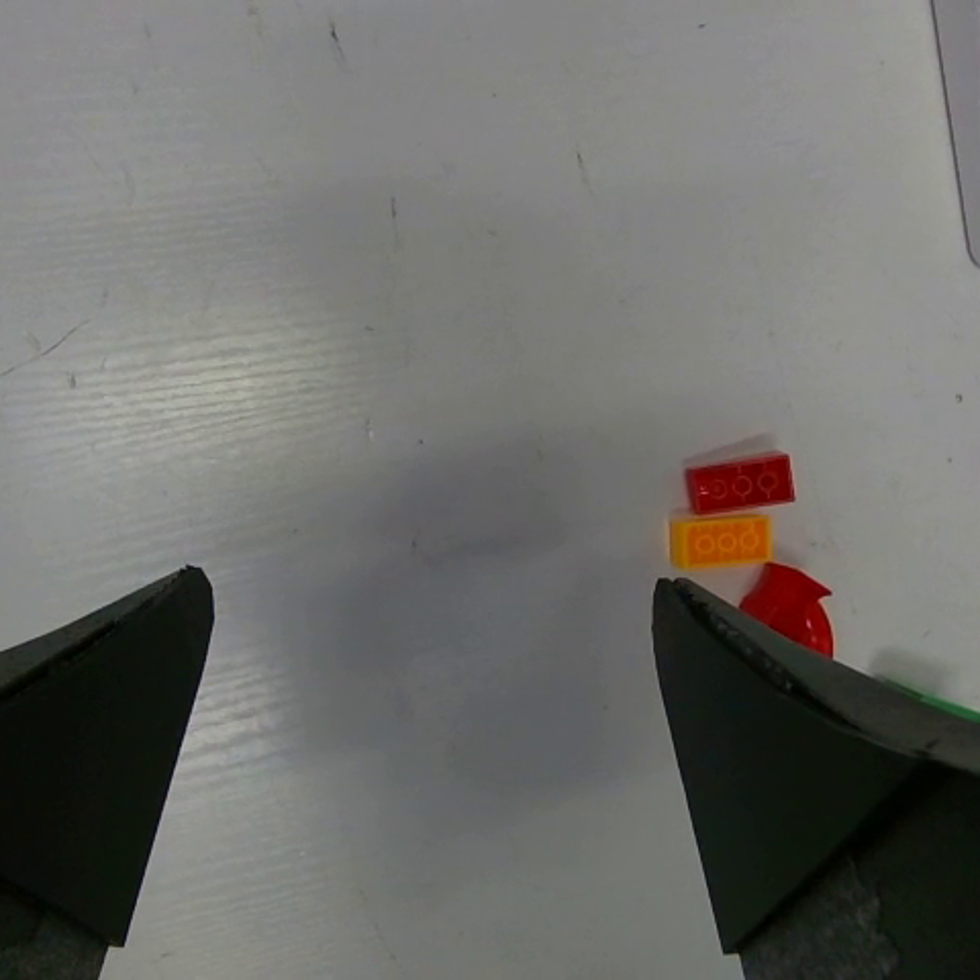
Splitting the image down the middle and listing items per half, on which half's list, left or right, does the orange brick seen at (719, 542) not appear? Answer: left
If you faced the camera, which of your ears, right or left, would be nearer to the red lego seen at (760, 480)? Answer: left
